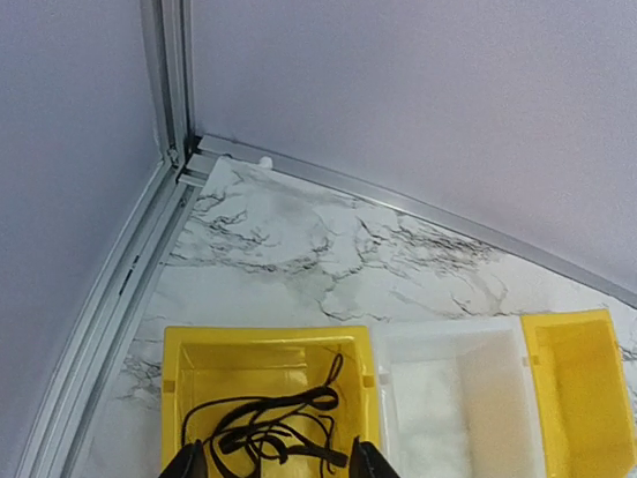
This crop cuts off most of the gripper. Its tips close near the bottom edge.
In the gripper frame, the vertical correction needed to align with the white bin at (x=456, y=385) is 13.0 cm down.
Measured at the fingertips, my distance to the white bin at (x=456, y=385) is 25.5 cm.
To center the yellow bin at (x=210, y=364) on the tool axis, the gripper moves 4.6 cm left and 8.8 cm down.
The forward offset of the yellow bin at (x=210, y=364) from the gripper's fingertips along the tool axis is 14.5 cm.
